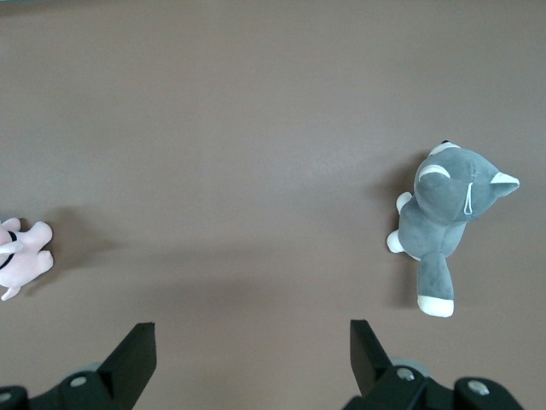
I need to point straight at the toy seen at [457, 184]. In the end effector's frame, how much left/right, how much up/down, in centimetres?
right by 27.0 centimetres; up by 5.6 centimetres

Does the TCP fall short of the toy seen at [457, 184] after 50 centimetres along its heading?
no

